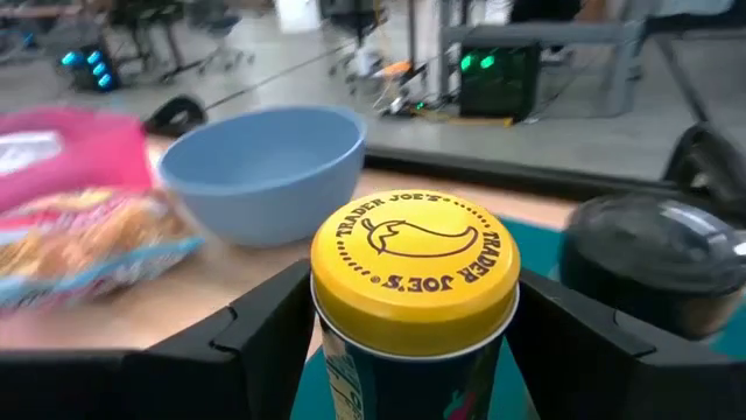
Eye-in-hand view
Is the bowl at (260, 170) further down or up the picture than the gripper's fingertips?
Up
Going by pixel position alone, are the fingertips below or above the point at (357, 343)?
Above
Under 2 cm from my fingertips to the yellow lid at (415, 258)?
No
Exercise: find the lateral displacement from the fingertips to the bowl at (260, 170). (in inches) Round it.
4 in left
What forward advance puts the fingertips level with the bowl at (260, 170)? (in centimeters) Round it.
24 cm
